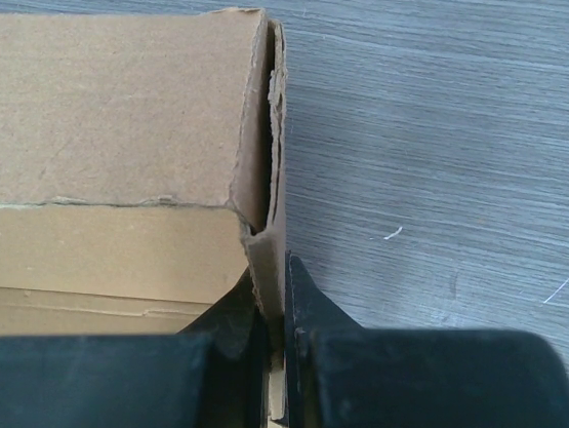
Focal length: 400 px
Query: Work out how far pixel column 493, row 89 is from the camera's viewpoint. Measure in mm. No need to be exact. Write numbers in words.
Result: two hundred twenty-six millimetres
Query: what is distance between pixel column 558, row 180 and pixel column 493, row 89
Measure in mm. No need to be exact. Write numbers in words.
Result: sixty-one millimetres
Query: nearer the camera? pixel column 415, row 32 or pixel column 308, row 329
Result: pixel column 308, row 329
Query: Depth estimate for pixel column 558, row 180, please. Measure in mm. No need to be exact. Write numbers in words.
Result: two hundred twenty millimetres
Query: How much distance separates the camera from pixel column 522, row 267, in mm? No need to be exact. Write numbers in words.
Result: two hundred twenty-two millimetres
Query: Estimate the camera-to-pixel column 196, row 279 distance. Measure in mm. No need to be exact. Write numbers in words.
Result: one hundred ninety-eight millimetres
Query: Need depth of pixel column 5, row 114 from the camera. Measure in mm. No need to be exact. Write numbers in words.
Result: seventy-four millimetres
